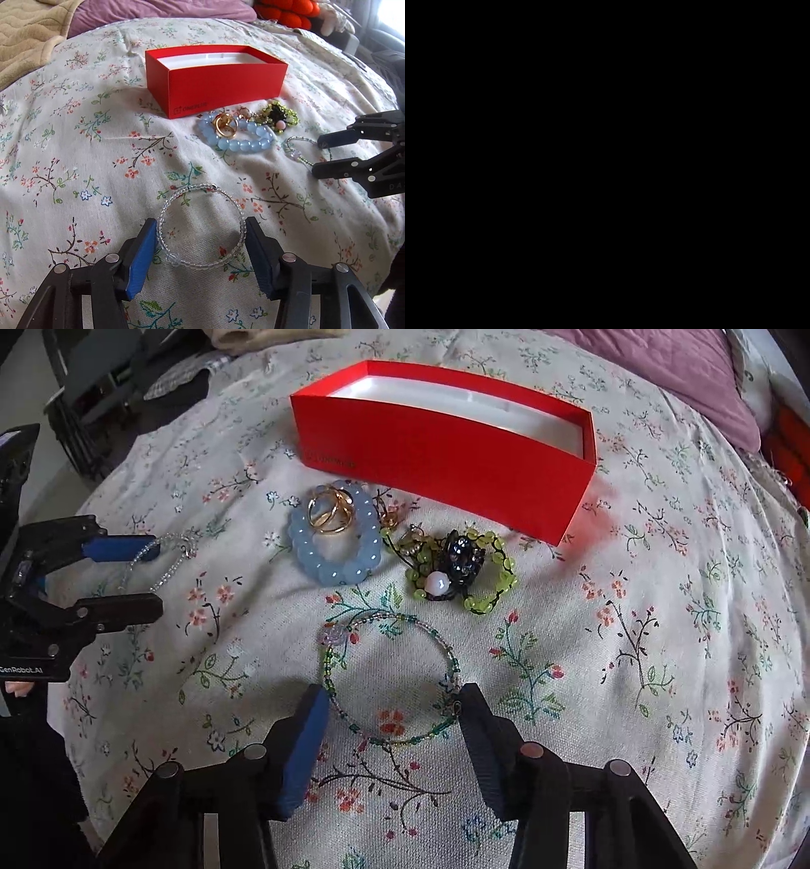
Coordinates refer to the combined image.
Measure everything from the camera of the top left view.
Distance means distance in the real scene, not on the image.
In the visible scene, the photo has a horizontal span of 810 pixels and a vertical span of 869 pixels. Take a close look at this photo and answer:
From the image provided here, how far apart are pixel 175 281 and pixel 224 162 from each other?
0.365 ft

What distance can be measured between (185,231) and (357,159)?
164 mm

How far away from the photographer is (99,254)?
0.104 metres

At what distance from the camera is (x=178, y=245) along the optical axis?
0.114m

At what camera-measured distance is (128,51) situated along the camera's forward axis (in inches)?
12.42

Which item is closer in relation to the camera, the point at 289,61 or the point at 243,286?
the point at 243,286

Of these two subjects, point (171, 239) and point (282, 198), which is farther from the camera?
point (282, 198)

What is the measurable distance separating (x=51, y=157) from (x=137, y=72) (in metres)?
0.191

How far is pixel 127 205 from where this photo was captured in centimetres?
13.0

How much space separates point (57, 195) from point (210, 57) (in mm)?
264

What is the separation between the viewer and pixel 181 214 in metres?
0.129

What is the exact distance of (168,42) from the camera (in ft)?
1.138

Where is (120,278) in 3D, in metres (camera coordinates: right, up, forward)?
(-0.035, -0.047, 0.064)

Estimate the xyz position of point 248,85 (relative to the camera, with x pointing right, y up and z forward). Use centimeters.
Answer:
(5.8, 10.8, 21.3)

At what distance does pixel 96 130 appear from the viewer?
0.564 feet

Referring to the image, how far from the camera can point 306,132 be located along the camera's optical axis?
0.711ft

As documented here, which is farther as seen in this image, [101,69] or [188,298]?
[101,69]
